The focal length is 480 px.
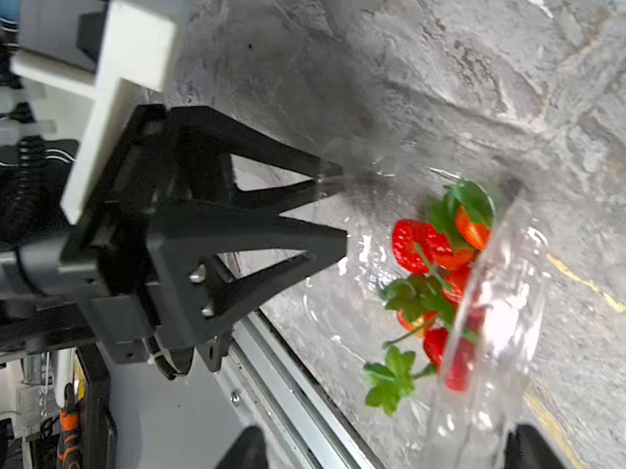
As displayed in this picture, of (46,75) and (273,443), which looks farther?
(273,443)

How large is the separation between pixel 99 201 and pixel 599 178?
0.193 m

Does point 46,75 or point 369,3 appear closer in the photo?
point 46,75

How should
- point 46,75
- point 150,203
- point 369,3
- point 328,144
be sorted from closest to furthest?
1. point 46,75
2. point 150,203
3. point 369,3
4. point 328,144

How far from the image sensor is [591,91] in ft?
0.528

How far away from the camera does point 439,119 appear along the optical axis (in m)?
0.222

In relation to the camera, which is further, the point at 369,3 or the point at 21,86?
the point at 369,3

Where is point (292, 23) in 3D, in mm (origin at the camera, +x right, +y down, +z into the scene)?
(-13, -131, 316)

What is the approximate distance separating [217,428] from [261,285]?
269 mm

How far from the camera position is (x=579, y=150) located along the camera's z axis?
0.549 ft

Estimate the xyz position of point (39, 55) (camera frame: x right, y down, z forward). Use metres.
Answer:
(-0.092, -0.059, 0.180)

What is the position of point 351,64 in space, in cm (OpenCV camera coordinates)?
(2.3, -9.2, 27.1)

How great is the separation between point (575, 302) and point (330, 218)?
157mm

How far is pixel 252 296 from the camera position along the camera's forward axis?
0.237m

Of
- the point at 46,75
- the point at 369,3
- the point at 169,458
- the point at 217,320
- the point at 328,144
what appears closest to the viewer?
the point at 46,75

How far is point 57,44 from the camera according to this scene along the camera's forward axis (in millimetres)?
176

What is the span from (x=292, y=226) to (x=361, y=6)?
4.93 inches

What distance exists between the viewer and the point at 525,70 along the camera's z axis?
7.17 inches

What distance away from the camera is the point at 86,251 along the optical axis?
7.93 inches

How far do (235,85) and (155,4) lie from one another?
0.728 feet

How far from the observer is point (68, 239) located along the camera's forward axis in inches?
7.98

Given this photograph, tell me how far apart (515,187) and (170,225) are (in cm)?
14.1

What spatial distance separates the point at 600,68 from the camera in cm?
15.7
